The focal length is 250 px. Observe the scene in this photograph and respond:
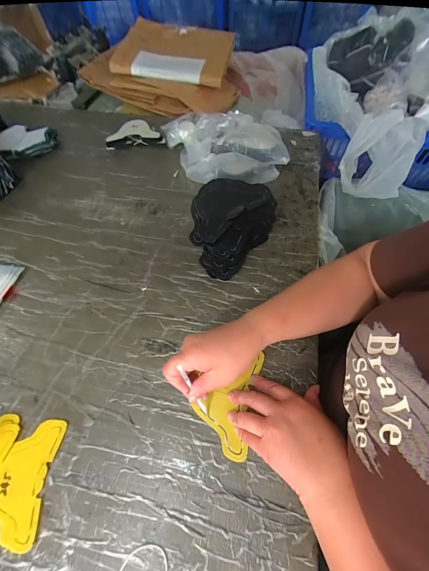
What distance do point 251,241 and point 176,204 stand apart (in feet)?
0.653

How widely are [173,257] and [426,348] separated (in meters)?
0.382

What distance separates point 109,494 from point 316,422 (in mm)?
263

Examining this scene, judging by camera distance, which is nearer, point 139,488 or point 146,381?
point 139,488

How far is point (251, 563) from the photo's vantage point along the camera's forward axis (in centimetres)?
26.8

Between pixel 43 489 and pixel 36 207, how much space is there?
0.518 m

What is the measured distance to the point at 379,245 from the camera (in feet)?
1.062

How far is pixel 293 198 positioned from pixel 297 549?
555 mm

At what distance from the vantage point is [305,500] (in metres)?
0.245

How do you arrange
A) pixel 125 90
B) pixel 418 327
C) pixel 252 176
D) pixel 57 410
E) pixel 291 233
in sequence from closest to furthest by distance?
pixel 418 327 < pixel 57 410 < pixel 291 233 < pixel 252 176 < pixel 125 90

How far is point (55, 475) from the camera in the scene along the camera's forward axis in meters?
0.315

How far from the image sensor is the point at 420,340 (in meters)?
0.214

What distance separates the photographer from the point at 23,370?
0.383m

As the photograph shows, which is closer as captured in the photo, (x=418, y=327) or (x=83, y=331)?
(x=418, y=327)

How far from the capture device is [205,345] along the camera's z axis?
0.282 m

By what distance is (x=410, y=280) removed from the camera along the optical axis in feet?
0.903

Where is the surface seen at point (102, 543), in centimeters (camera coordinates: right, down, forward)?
(-12.6, 29.1, 28.2)

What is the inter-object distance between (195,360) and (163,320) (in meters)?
0.151

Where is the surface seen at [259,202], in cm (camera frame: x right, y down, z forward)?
(7.5, -14.0, 41.7)

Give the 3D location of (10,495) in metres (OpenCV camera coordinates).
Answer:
(-0.248, 0.257, 0.304)

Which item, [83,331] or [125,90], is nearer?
[83,331]

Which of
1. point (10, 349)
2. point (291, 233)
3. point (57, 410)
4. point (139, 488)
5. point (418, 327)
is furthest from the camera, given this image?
point (291, 233)

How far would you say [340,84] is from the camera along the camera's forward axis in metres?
0.657
